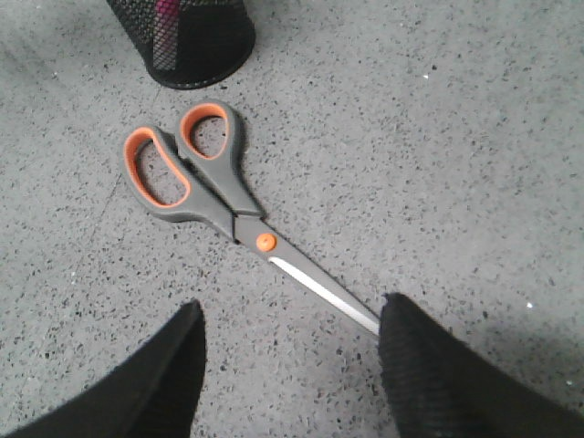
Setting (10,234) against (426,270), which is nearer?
(426,270)

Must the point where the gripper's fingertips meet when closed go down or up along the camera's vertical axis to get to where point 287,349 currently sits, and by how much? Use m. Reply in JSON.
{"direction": "down", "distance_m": 0.034}

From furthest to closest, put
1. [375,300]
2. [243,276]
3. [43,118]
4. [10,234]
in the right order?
1. [43,118]
2. [10,234]
3. [243,276]
4. [375,300]

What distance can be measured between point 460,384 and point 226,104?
24.0cm

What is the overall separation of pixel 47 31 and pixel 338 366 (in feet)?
1.203

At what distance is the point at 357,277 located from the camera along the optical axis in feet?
0.729

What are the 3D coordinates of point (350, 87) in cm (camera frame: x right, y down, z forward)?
(3.5, -7.8, 28.4)

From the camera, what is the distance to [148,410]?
0.071 metres

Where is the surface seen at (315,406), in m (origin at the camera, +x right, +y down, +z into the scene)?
(0.009, 0.087, 0.199)

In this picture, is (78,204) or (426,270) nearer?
(426,270)

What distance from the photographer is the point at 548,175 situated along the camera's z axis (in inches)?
8.99

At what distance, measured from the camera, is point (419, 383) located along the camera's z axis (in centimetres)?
8.7

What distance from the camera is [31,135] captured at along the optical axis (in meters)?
0.322

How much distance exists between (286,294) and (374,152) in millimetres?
95

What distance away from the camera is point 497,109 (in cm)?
25.4

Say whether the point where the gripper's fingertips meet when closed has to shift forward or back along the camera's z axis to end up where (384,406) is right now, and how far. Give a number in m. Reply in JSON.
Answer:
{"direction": "forward", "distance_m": 0.076}

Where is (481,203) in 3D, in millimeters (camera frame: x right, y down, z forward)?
(94, -3, 228)

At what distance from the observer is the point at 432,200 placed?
0.234 meters

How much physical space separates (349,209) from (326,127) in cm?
6.0

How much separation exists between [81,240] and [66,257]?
13mm

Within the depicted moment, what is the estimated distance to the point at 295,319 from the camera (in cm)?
21.9

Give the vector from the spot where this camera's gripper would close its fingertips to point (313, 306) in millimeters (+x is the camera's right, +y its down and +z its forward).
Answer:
(8, 16, 103)

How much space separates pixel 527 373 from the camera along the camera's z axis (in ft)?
0.618

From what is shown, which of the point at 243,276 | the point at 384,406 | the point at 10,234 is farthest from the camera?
the point at 10,234

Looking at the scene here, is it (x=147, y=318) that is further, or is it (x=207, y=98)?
(x=207, y=98)

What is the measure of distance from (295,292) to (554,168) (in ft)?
0.480

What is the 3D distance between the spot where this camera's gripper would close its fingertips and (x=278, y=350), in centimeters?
10.3
